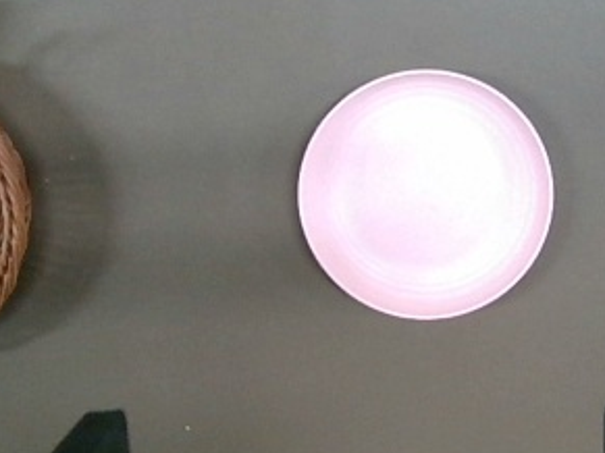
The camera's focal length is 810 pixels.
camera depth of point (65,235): 69.4 centimetres
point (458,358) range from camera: 66.7 centimetres
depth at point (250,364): 69.7 centimetres
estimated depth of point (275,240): 66.6 centimetres
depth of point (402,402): 68.4 centimetres
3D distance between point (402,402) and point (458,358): 6.0 centimetres
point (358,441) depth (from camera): 70.0 centimetres
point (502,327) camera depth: 65.4 centimetres
